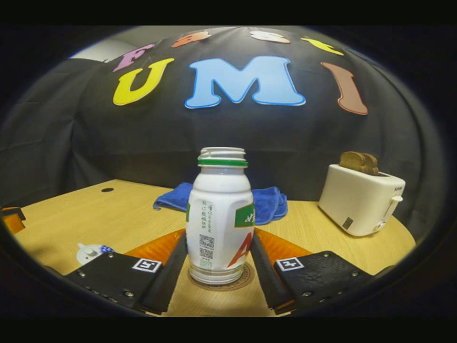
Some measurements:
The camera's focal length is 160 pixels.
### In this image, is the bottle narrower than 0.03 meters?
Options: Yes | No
No

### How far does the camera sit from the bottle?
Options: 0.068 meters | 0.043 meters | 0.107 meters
0.107 meters

